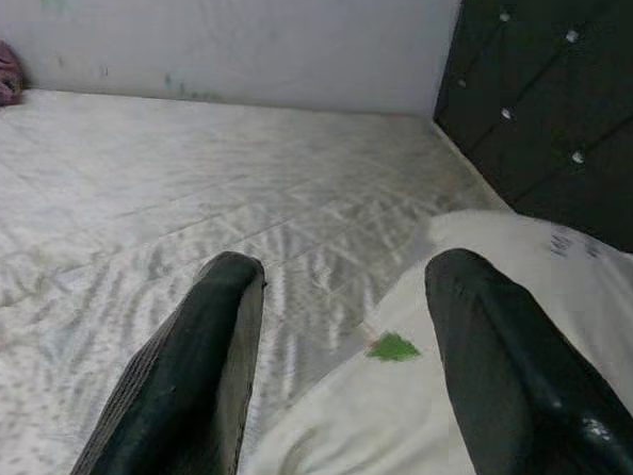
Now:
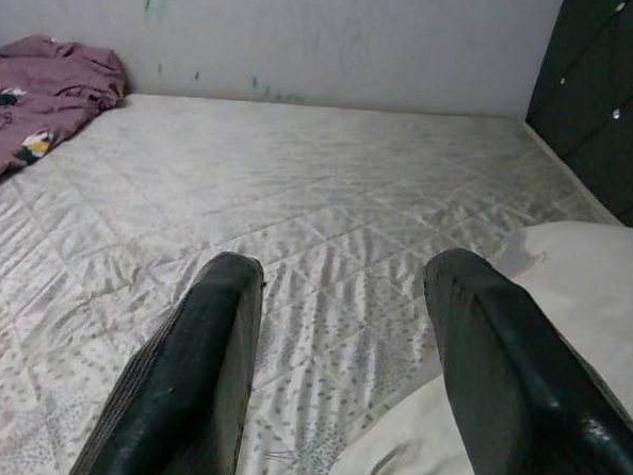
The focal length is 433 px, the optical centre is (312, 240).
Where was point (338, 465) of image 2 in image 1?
[257, 453]
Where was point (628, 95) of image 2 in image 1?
[515, 95]
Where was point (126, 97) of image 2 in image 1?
[22, 93]
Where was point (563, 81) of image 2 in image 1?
[462, 83]
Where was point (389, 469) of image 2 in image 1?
[302, 453]
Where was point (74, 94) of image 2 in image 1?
out of view
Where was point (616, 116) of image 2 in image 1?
[505, 114]
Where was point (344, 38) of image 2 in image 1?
[259, 37]
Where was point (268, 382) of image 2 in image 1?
hidden
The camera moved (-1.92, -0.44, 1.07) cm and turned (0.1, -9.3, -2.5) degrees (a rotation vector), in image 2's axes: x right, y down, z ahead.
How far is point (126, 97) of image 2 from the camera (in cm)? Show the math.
Same point in image 1: (22, 93)
Lens distortion: small
Without the rotation = (22, 93) rotated by (-0.1, 9.3, 2.5) degrees = (121, 96)
Shift in x = 121 - 126 = -5 px, too small to triangulate
Depth by eye: about 135.6 cm
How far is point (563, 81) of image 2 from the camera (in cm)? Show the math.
Same point in image 1: (462, 83)
Lens distortion: small
Without the rotation = (462, 83) rotated by (-0.1, 9.3, 2.5) degrees = (554, 81)
Shift in x = 554 - 563 = -9 px, too small to triangulate
Depth by eye: about 110.4 cm
